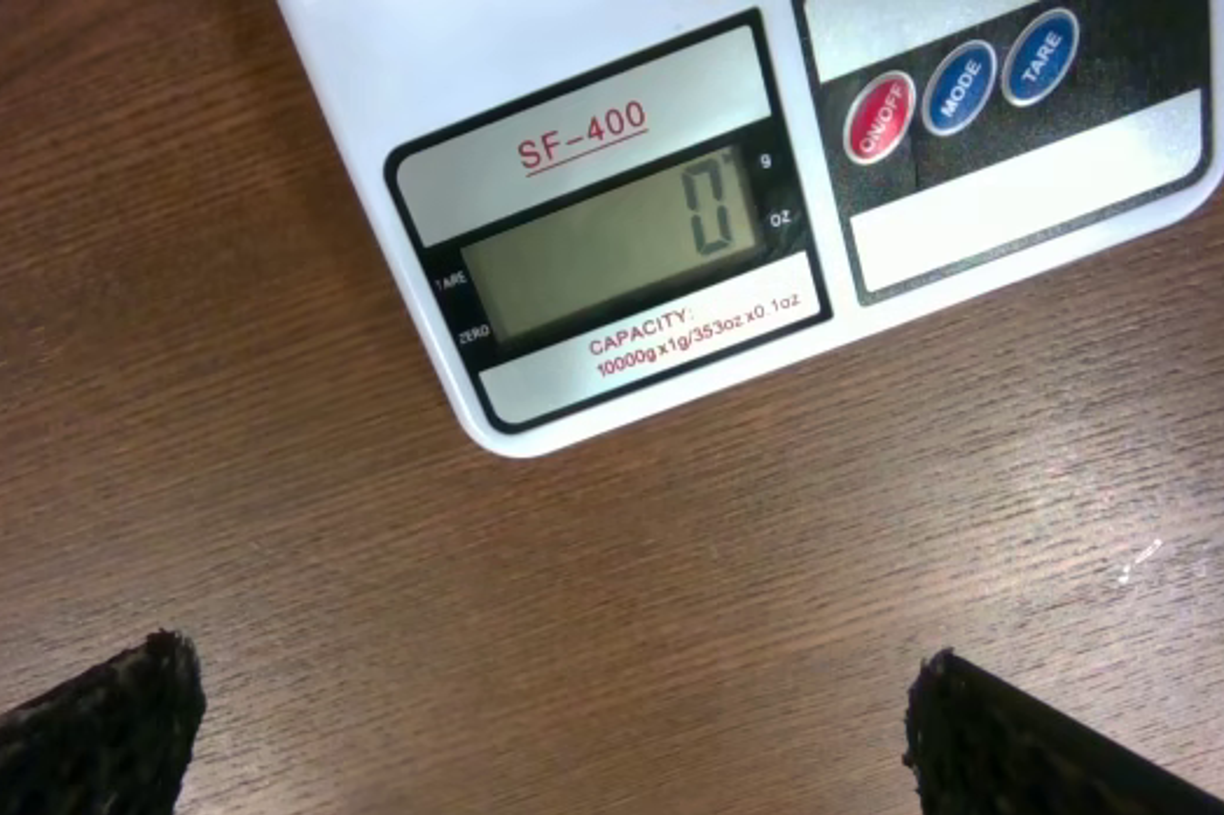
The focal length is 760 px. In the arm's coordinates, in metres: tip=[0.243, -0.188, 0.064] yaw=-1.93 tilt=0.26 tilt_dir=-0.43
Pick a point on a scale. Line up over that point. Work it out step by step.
Scale: at (690, 187)
Spot straight below the gripper: (558, 507)
Error right in the picture ≈ 0.023 m
Error up in the picture ≈ 0.066 m
Picture right, in the arm's axes = (cos(yaw), sin(yaw)) = (cos(-1.93), sin(-1.93)) = (-0.352, -0.936)
Picture up, in the arm's axes = (-sin(yaw), cos(yaw)) = (0.936, -0.352)
Move = error right · picture right + error up · picture up = 0.023 · (-0.352, -0.936) + 0.066 · (0.936, -0.352) = (0.054, -0.045) m
Target = tip + move = (0.243, -0.188) + (0.054, -0.045) = (0.297, -0.233) m
Distance to move = √(0.054² + (-0.045)²) = 0.070 m
Lined up before moving (within 0.02 m)? 0.070 ≥ 0.02, so no
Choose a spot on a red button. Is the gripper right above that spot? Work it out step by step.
Red button: at (881, 113)
Spot straight below the gripper: (558, 507)
Error right in the picture ≈ 0.056 m
Error up in the picture ≈ 0.080 m
Picture right, in the arm's axes = (cos(yaw), sin(yaw)) = (cos(-1.93), sin(-1.93)) = (-0.352, -0.936)
Picture up, in the arm's axes = (-sin(yaw), cos(yaw)) = (0.936, -0.352)
Move = error right · picture right + error up · picture up = 0.056 · (-0.352, -0.936) + 0.080 · (0.936, -0.352) = (0.055, -0.081) m
Target = tip + move = (0.243, -0.188) + (0.055, -0.081) = (0.298, -0.269) m
Distance to move = √(0.055² + (-0.081)²) = 0.098 m
Lined up (within 0.02 m)? 0.098 ≥ 0.02, so no
